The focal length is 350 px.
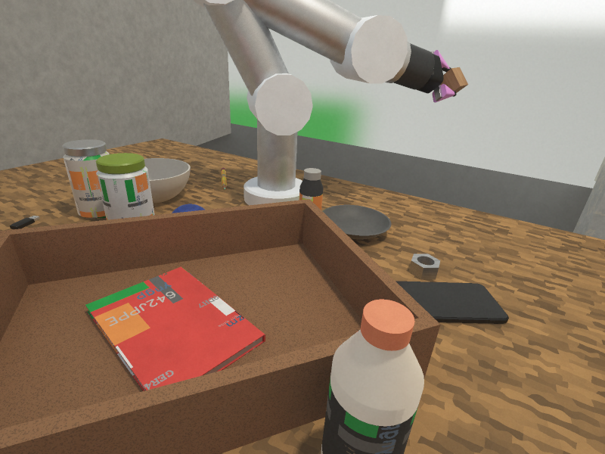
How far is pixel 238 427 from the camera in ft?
0.867

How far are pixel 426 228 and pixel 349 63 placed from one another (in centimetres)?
32.4

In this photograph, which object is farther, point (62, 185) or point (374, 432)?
point (62, 185)

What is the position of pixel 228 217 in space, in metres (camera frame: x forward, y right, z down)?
(0.499, -0.106, -0.014)

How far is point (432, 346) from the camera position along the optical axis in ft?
1.037

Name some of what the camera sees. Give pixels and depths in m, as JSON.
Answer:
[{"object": "bowl", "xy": [358, 221], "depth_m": 0.654}, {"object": "book", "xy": [173, 329], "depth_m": 0.367}, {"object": "block", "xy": [454, 79], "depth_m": 0.702}, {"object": "jar", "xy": [124, 185], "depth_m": 0.512}]

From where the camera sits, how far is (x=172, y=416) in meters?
0.234

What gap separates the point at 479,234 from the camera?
2.094 ft

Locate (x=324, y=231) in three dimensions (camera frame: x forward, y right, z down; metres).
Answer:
(0.480, 0.031, 0.006)

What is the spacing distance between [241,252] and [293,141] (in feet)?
0.819

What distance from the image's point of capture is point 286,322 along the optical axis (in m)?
0.401

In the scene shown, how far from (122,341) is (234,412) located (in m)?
0.162

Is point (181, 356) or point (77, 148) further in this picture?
point (77, 148)

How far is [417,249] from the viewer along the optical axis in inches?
22.75

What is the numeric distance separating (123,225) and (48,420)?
278mm

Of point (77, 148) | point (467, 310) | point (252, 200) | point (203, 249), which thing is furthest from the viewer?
point (252, 200)

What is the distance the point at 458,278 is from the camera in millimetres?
507

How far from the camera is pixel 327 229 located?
1.543 ft
